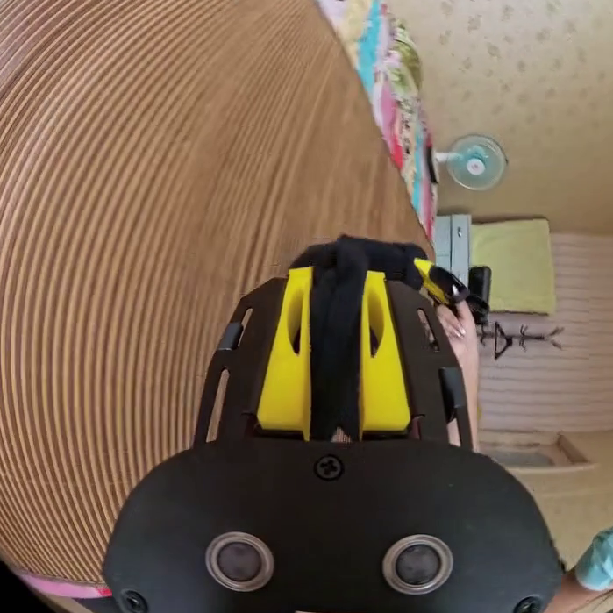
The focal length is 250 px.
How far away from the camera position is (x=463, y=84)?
1.060 m

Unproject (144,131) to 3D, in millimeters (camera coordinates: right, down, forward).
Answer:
(-187, -181, 198)

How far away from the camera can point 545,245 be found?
2162mm

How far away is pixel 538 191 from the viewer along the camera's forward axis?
179.9cm

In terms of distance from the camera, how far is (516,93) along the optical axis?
90.7 cm

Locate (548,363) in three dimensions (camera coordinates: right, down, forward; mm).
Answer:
(3202, 904, 2271)

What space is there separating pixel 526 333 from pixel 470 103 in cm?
295.5

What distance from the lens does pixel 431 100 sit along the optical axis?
1312 mm

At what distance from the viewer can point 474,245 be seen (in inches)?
108.91

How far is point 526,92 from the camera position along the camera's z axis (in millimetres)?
855

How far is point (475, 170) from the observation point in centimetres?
145.5

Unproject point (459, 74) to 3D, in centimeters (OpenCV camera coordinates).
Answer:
(101.5, -158.6, 99.3)

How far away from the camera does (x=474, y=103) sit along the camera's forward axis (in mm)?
1173

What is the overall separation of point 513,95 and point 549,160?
93.9 cm
